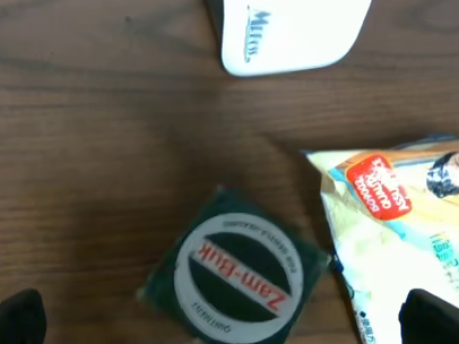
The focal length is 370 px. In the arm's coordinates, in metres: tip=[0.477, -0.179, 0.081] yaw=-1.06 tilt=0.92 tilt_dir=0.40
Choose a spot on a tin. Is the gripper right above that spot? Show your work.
Tin: pixel (236, 283)
Where the gripper would land: (197, 329)
Gap right in the picture: about 0.016 m
Gap up in the picture: about 0.018 m
Picture right, in the arm's axes = (cos(yaw), sin(yaw)) = (cos(-1.06), sin(-1.06)) = (0.489, -0.872)
Picture up, in the arm's axes = (-sin(yaw), cos(yaw)) = (0.872, 0.489)
Move = gap right * picture right + gap up * picture up = 0.016 * (0.489, -0.872) + 0.018 * (0.872, 0.489) = (0.024, -0.005) m
Target = tip + move = (0.477, -0.179) + (0.024, -0.005) = (0.501, -0.184) m
Distance to move = sqrt(0.024^2 + (-0.005)^2) = 0.025 m
Lined up (within 0.02 m)? 0.025 >= 0.02, so no
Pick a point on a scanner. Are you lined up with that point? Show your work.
Scanner: pixel (292, 23)
Where the gripper would land: (197, 329)
Gap right in the picture: about 0.046 m
Gap up in the picture: about 0.158 m
Picture right, in the arm's axes = (cos(yaw), sin(yaw)) = (cos(-1.06), sin(-1.06)) = (0.489, -0.872)
Picture up, in the arm's axes = (-sin(yaw), cos(yaw)) = (0.872, 0.489)
Move = gap right * picture right + gap up * picture up = 0.046 * (0.489, -0.872) + 0.158 * (0.872, 0.489) = (0.160, 0.037) m
Target = tip + move = (0.477, -0.179) + (0.160, 0.037) = (0.637, -0.142) m
Distance to move = sqrt(0.160^2 + 0.037^2) = 0.164 m
Lined up (within 0.02 m)? 0.164 >= 0.02, so no
